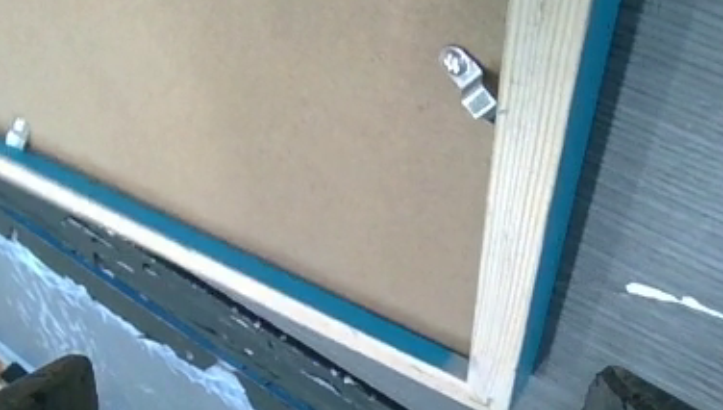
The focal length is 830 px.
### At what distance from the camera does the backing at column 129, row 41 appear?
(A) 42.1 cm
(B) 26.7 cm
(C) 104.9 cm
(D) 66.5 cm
(B) 26.7 cm

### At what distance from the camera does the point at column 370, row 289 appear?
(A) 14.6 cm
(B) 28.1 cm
(B) 28.1 cm

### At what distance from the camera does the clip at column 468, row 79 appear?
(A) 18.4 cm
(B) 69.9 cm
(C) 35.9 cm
(A) 18.4 cm

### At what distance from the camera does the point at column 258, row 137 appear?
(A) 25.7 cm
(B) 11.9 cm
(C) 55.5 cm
(A) 25.7 cm

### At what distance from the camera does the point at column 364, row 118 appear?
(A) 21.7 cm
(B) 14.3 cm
(A) 21.7 cm

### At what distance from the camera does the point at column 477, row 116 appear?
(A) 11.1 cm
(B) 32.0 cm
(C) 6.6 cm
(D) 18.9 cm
(D) 18.9 cm

